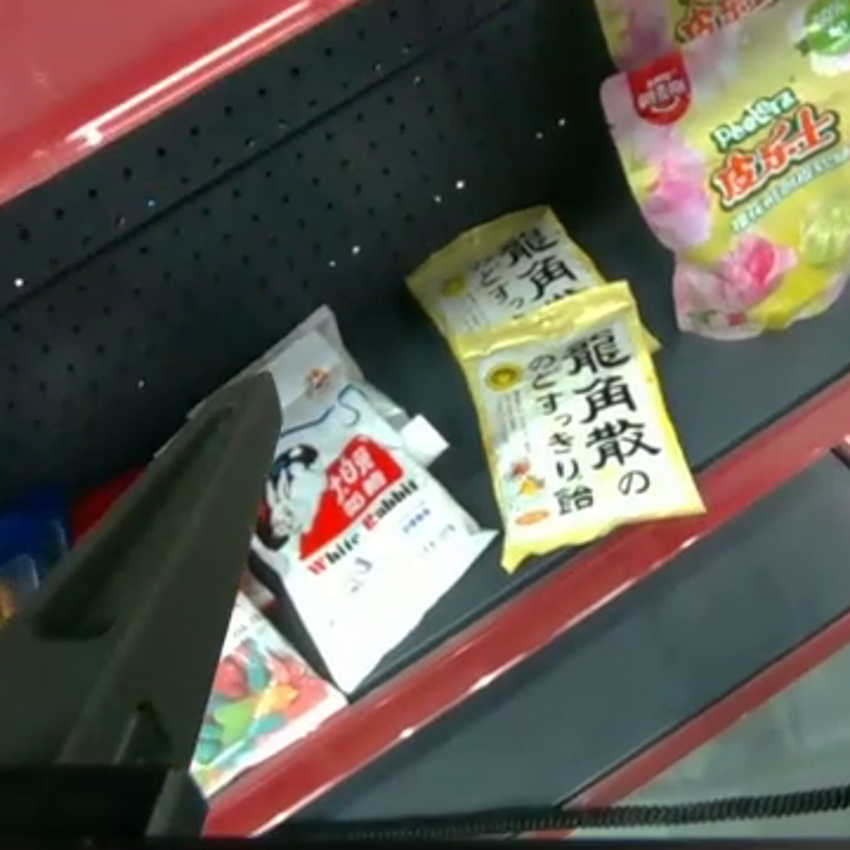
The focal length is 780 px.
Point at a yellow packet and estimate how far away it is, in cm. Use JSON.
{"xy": [591, 475], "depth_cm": 49.9}
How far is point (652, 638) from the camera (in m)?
0.85
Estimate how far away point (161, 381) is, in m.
0.60
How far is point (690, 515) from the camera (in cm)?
51.6
